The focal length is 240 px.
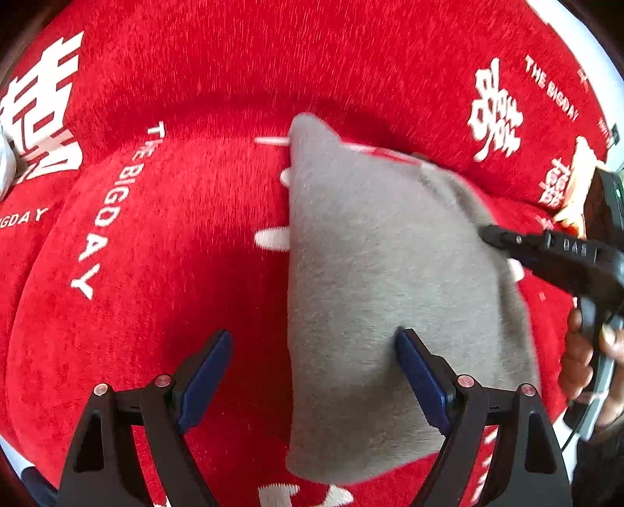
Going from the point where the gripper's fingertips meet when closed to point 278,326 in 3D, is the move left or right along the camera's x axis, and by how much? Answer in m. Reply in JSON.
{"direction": "left", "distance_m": 0.023}

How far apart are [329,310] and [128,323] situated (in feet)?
0.458

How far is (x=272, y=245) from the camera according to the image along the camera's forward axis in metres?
0.184

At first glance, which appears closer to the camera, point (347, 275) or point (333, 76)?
point (347, 275)

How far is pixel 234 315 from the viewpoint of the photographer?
149 mm

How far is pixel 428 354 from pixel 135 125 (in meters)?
0.433

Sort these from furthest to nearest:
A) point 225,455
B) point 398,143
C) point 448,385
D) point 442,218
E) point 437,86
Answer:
1. point 398,143
2. point 437,86
3. point 442,218
4. point 225,455
5. point 448,385

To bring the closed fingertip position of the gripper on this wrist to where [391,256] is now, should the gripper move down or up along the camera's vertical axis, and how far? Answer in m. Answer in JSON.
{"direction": "up", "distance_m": 0.041}

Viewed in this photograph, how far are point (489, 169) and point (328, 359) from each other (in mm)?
478

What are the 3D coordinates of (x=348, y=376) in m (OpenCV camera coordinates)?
(0.016, 0.053, 0.107)

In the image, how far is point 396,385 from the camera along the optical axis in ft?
0.345

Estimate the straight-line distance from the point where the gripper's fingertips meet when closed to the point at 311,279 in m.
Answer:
0.028

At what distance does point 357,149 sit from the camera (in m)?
0.326

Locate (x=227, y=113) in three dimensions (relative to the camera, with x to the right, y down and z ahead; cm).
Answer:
(-11.8, -20.9, 26.6)

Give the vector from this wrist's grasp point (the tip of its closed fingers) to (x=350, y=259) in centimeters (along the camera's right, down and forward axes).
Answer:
(2.1, -3.9, 0.6)

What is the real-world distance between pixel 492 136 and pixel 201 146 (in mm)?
475

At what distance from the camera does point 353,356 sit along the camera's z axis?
0.364 feet

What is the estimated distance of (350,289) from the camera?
0.128 meters

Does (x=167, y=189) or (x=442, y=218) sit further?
(x=167, y=189)

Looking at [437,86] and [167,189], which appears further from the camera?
[437,86]

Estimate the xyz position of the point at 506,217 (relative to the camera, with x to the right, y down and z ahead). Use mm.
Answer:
(412, -106, 385)

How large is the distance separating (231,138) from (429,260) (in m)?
0.291

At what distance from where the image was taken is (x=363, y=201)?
16.1 centimetres

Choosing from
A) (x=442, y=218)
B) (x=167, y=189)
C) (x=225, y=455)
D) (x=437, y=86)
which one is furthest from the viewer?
(x=437, y=86)

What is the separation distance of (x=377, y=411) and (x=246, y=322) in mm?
95

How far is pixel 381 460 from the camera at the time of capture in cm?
8.9

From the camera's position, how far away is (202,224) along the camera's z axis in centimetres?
18.8
